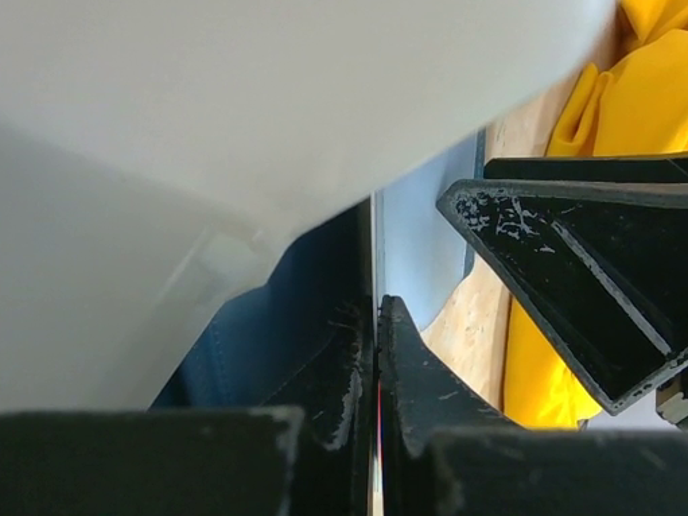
The camera is separated from point column 108, row 368 by 0.107 m.
The picture puts point column 629, row 43 at a depth of 0.369 m.
Relative to the camera, point column 618, row 379 sits at a depth of 0.161 m.
